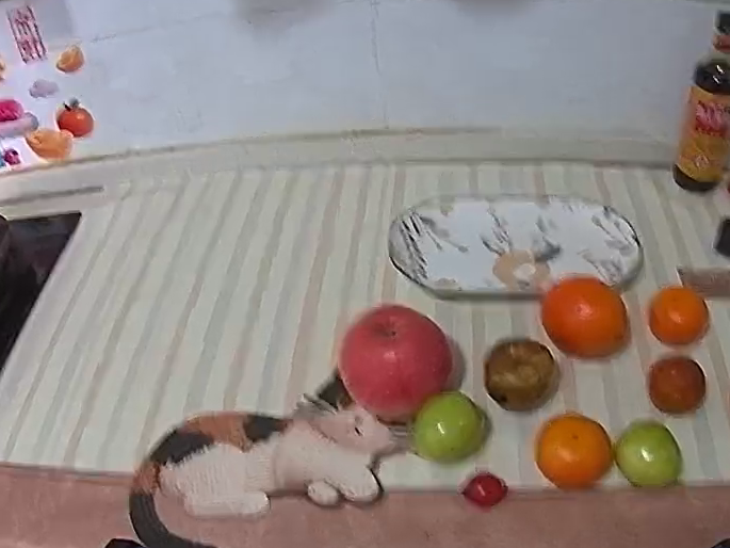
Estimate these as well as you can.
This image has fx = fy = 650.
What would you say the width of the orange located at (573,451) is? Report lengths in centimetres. 6.5cm
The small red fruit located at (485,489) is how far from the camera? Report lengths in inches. 20.4in
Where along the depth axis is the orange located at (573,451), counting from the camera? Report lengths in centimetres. 51.4cm
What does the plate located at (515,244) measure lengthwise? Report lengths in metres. 0.278m
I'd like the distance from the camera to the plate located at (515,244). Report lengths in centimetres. 72.7cm
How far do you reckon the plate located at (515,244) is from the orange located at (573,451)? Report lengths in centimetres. 29.4cm
